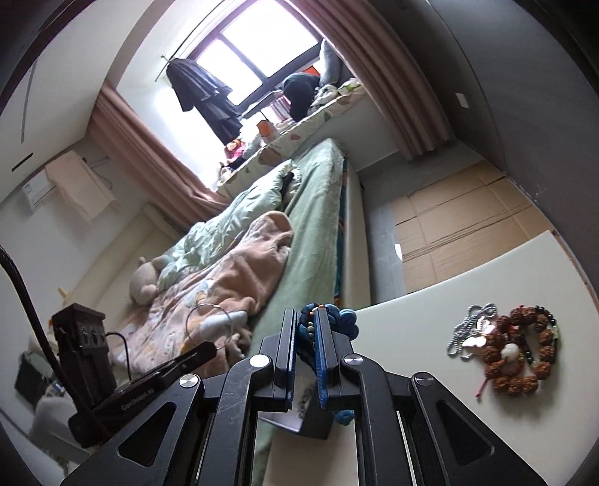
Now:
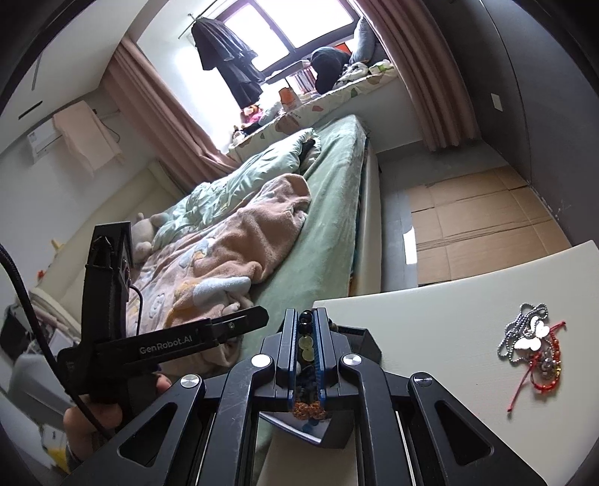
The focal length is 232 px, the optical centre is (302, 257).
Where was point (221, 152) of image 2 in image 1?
[211, 190]
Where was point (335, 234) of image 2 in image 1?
[315, 264]
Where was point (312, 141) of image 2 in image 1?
[291, 174]
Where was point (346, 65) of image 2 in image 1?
[317, 89]
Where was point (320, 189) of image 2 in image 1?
[300, 222]
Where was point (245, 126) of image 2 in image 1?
[231, 161]
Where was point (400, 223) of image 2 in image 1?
[386, 237]
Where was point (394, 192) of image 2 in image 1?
[378, 207]
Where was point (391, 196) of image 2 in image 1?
[375, 212]
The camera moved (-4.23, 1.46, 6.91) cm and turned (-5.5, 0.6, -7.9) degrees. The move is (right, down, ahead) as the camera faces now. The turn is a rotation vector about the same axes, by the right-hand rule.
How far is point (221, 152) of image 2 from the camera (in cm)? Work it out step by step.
Same point in image 1: (211, 190)
Lens distortion: too large to triangulate
Depth ≈ 177.2 cm
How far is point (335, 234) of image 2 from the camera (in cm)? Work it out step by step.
Same point in image 1: (315, 264)
Lens distortion: small
Corrected for the turn = (315, 264) rotated by (5.5, -0.6, 7.9) degrees = (313, 243)
Parallax in x = 313 − 335 = -22 px
Pixels from centre = 313 − 302 = 11 px
Depth = (focal length × move right − pixels from centre × move ahead) / parallax = (232 × (-4.23) − 11 × 6.91) / (-22) = (-981.36 − 76.01) / (-22) = -1057.37 / (-22) = 48.1 cm
